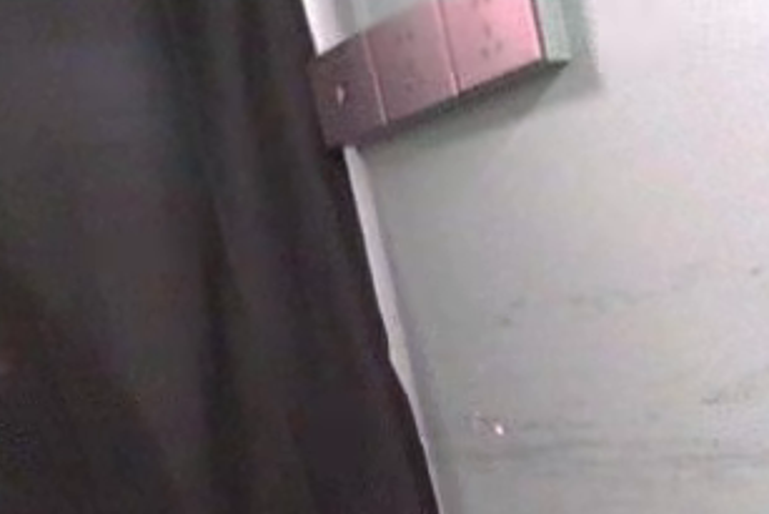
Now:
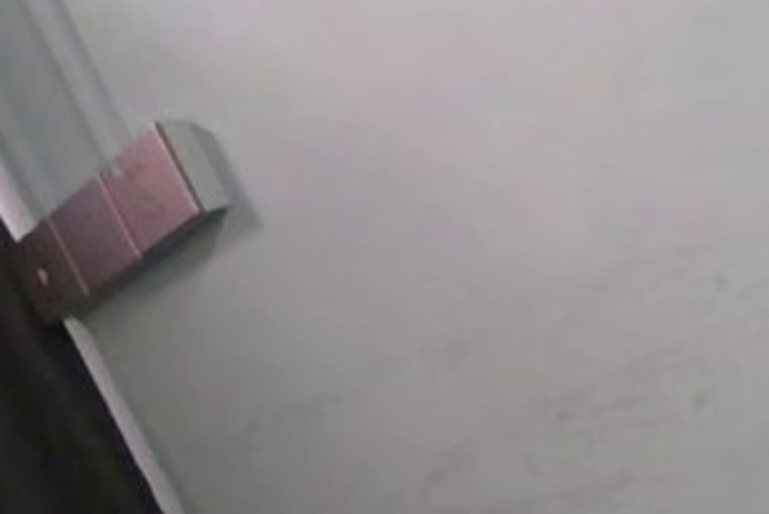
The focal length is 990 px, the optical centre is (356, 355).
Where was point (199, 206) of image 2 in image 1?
[542, 53]
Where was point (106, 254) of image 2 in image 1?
[418, 85]
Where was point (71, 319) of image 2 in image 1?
[350, 147]
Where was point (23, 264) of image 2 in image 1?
[322, 79]
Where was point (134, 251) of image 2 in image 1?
[451, 88]
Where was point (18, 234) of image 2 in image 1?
[324, 46]
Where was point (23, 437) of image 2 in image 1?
[278, 253]
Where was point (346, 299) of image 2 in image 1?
[674, 190]
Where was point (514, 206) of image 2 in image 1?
out of view
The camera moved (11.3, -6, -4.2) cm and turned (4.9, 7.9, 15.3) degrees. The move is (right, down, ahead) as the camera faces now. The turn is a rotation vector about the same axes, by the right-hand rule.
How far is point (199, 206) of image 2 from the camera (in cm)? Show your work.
In image 1: (542, 53)
Lens distortion: small
Corrected for the turn = (542, 53) rotated by (-4.9, -7.9, -15.3) degrees = (330, 126)
Shift in x = 330 - 199 = 131 px
Pixels from centre = 330 - 356 = -26 px
Depth = (focal length × move right - pixels from centre × move ahead) / shift = (990 × 11.3 - (-26) × (-4.2)) / 131 = (11187 - 109.2) / 131 = 11077.8 / 131 = 84.6 cm
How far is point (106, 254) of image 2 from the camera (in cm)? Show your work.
In image 1: (418, 85)
Lens distortion: small
Corrected for the turn = (418, 85) rotated by (-4.9, -7.9, -15.3) degrees = (222, 183)
Shift in x = 222 - 106 = 116 px
Pixels from centre = 222 - 356 = -134 px
Depth = (focal length × move right - pixels from centre × move ahead) / shift = (990 × 11.3 - (-134) × (-4.2)) / 116 = (11187 - 562.8) / 116 = 10624.2 / 116 = 91.6 cm
